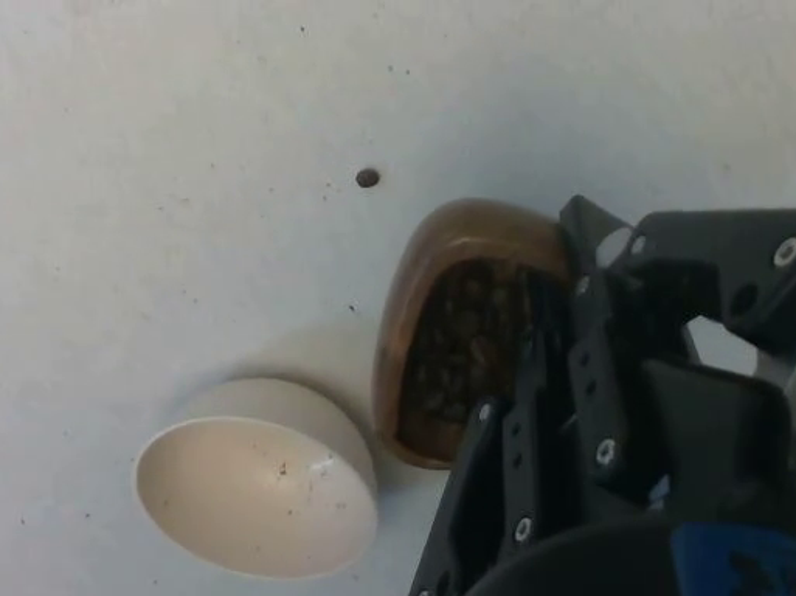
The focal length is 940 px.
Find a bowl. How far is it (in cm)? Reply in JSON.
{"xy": [261, 481], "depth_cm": 51.3}
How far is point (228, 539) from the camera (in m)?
0.50
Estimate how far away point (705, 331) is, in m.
0.43
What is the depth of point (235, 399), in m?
0.43
